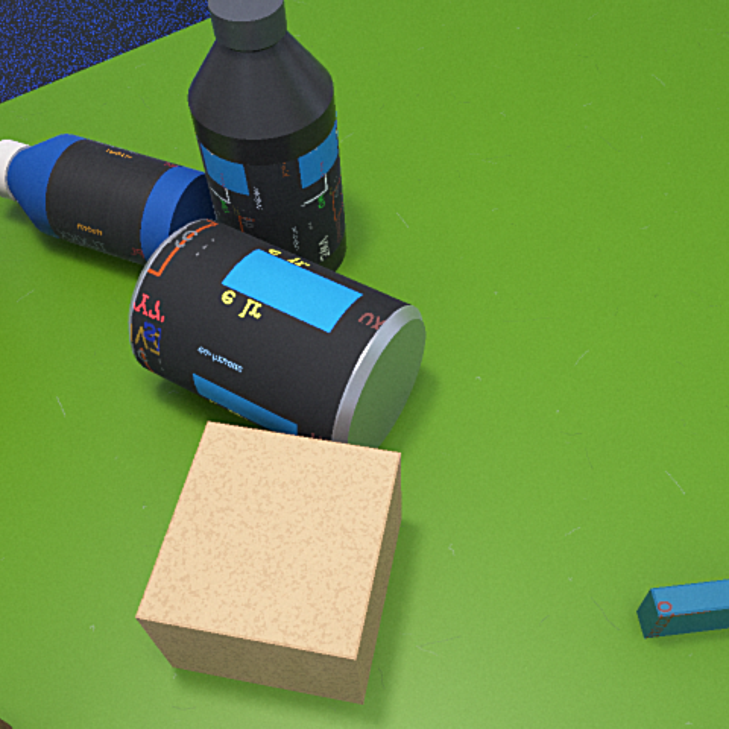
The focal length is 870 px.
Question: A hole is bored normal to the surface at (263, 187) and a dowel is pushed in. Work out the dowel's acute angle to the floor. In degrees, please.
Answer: 0 deg

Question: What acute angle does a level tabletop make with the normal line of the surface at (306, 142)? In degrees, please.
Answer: 0 deg

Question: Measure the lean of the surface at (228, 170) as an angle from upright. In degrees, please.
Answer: 0 deg

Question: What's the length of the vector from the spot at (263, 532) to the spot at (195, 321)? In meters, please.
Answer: 0.095 m

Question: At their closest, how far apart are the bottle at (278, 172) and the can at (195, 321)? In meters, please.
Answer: 0.005 m

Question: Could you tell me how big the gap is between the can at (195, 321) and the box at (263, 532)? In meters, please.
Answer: 0.005 m

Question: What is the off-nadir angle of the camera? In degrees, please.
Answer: 35 deg

